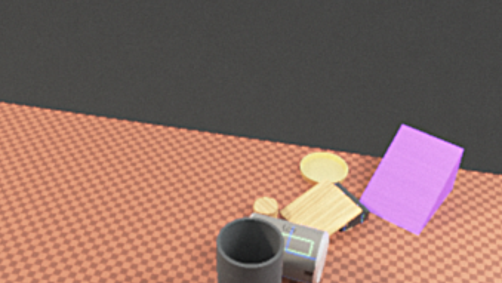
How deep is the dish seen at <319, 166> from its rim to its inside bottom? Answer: approximately 1 cm
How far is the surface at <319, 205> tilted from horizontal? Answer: approximately 20°
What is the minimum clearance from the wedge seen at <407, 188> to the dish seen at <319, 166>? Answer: approximately 4 cm
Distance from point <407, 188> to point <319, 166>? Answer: approximately 15 cm
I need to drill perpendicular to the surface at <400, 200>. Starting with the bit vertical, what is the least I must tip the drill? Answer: approximately 32°
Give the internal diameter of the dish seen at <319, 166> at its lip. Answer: approximately 7 cm
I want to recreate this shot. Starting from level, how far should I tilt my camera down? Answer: approximately 38°
